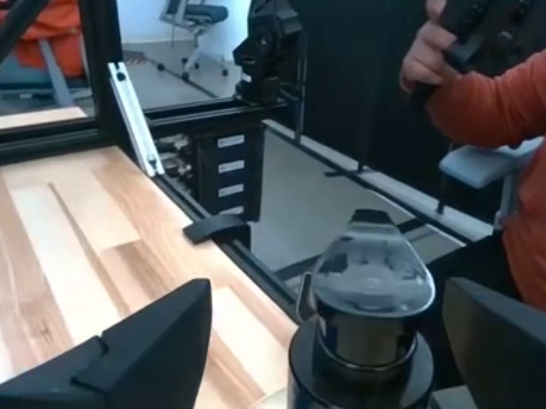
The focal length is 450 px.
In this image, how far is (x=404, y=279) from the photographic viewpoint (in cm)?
7.8

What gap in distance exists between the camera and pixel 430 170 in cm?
218.0

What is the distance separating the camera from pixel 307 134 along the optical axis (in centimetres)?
282.1

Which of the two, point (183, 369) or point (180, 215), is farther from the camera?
point (180, 215)

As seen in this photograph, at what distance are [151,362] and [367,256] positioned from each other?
0.042m

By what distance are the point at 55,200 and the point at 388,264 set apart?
0.468m

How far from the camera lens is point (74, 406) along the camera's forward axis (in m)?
0.052

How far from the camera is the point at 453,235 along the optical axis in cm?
196.8

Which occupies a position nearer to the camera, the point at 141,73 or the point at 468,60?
the point at 468,60

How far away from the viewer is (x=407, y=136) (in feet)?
7.349

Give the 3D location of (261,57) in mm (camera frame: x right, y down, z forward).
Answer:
(-16, -216, 679)

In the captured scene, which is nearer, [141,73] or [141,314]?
[141,314]

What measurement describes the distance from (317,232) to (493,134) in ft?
4.199

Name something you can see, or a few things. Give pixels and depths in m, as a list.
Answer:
- orange-red sleeve [527,97]: 0.659 m
- black cap [363,323]: 0.074 m

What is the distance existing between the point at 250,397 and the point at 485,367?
215mm

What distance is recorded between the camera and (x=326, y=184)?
7.718 ft

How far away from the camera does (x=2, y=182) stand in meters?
0.506

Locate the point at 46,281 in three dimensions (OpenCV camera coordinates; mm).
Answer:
(-181, 62, 365)
